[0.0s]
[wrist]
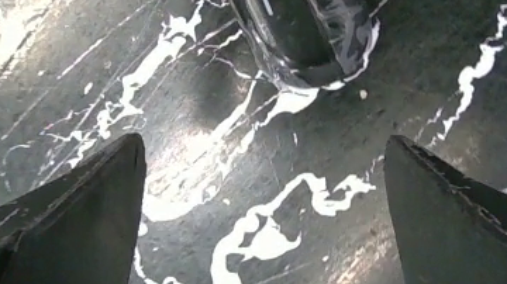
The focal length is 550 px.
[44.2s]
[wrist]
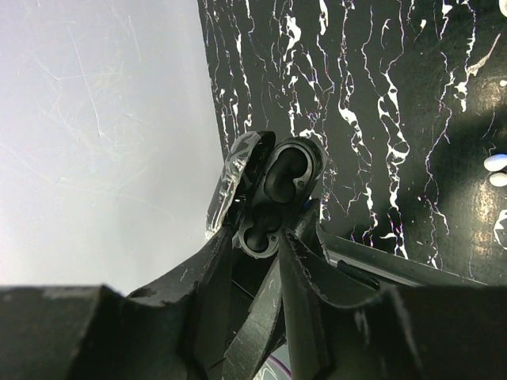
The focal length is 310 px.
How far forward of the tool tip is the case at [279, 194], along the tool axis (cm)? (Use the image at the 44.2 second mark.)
1.3 centimeters.
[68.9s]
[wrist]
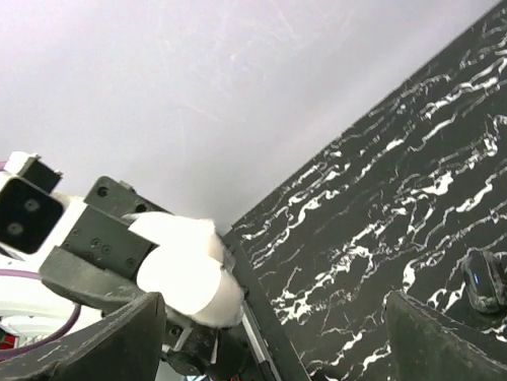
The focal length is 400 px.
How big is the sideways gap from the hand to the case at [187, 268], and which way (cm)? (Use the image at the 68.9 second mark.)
3.7 centimeters to the left.
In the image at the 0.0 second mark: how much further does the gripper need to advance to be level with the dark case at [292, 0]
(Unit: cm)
4.3 centimeters.
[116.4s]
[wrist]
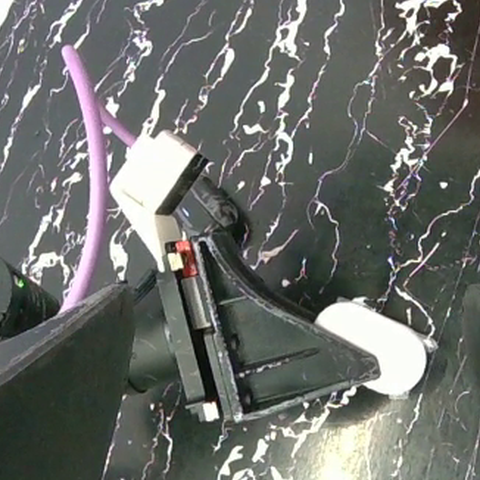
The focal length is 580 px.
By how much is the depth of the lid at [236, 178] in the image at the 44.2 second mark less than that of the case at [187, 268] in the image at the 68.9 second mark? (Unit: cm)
3.1 centimeters.
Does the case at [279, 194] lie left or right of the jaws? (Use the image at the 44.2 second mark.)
Right.
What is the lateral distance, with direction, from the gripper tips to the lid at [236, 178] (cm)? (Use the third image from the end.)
0.7 centimeters to the left.
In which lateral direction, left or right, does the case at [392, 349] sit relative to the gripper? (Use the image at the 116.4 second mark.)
Right.
